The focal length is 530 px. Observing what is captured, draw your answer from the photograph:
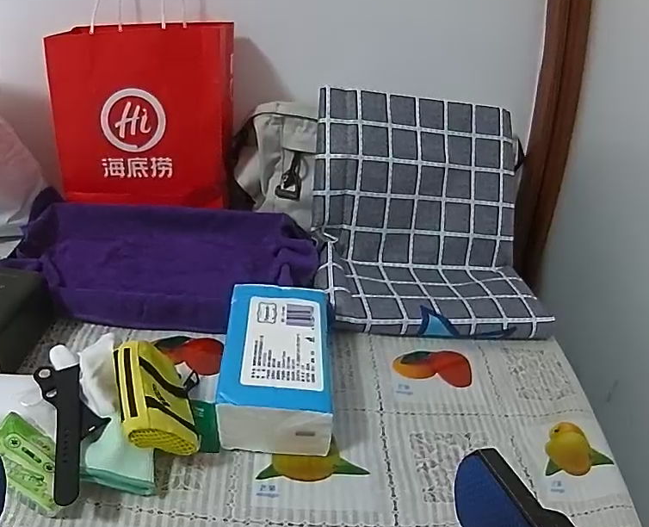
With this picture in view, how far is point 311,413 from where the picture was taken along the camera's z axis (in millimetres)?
384

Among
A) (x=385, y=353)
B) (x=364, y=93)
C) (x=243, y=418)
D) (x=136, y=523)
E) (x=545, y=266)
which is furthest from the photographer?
(x=545, y=266)

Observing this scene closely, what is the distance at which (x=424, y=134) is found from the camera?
0.646m

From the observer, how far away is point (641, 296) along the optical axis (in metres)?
0.590

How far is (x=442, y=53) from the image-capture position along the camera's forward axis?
74.6cm

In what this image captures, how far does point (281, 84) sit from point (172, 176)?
21.8 cm

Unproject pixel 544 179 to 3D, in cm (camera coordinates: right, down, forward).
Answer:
(36.2, -13.8, 80.8)

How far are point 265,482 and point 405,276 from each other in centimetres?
33.3

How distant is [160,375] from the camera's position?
41.6 centimetres

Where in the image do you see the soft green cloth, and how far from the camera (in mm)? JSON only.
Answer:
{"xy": [120, 463], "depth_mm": 343}

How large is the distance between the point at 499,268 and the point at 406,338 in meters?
0.201

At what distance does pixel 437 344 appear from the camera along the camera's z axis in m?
0.558

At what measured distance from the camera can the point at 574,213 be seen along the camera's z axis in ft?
2.495

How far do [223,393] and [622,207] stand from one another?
574mm

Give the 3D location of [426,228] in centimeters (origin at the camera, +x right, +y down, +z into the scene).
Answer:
(13.0, -4.4, 66.4)

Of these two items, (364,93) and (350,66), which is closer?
(364,93)

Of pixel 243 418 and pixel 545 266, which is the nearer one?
pixel 243 418

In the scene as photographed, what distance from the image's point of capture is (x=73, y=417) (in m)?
0.364
